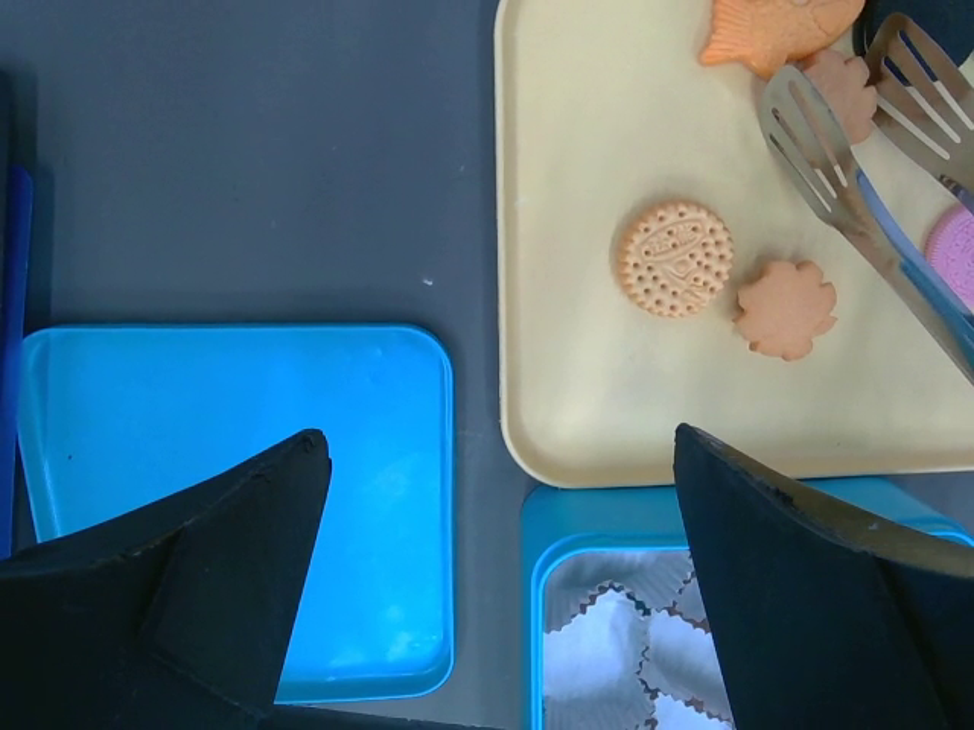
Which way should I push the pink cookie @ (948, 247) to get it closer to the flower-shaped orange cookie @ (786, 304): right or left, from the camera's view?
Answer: left
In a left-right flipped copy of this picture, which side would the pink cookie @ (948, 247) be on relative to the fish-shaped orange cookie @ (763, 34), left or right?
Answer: left
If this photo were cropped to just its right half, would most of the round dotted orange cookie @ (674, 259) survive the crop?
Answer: yes
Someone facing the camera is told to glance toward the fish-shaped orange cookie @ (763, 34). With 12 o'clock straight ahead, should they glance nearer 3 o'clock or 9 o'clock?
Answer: 9 o'clock
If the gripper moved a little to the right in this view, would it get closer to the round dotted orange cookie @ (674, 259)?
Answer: yes
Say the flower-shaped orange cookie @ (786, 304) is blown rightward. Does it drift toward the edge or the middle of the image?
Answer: the edge
